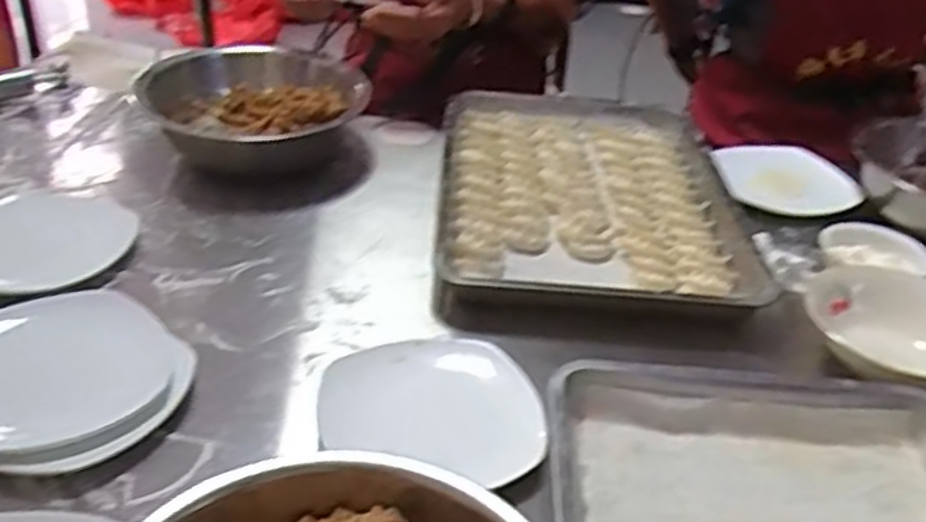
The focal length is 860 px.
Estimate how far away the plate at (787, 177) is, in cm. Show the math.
Opposite edges: (722, 181), (856, 181)
True size ≈ 17.3 cm
Size in the image = 856 − 722 = 134 px
Distance = focal length × true size / size in the image = 860 × 17.3 / 134 = 111.0 cm
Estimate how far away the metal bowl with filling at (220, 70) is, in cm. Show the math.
Opposite edges: (131, 91), (371, 91)
True size ≈ 31.7 cm
Size in the image = 371 − 131 = 240 px
Distance = focal length × true size / size in the image = 860 × 31.7 / 240 = 113.6 cm
